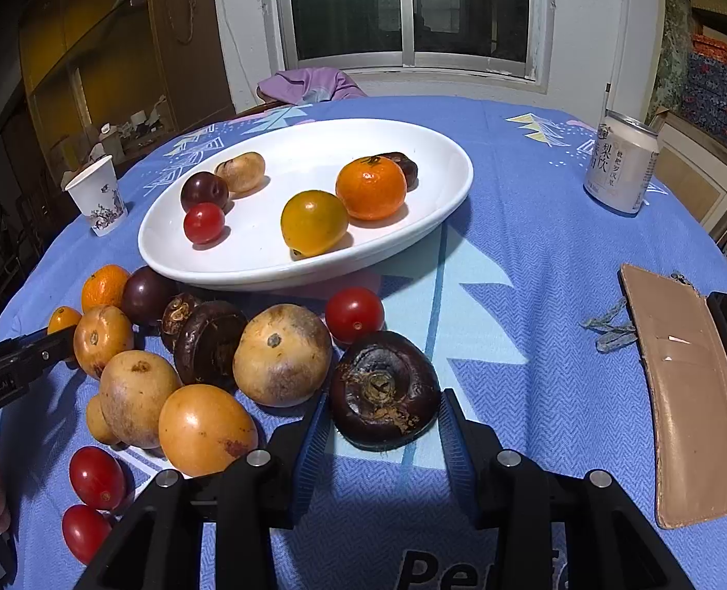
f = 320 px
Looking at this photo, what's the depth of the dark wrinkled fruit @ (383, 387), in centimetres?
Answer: 11.1 cm
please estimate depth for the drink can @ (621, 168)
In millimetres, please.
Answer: 193 mm
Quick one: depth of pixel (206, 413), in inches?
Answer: 3.8 in
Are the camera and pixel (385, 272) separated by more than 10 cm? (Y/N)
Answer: Y
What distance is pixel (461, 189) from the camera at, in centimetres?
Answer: 17.4 cm
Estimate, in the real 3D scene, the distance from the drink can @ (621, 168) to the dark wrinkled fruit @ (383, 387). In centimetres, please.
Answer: 27.4 cm
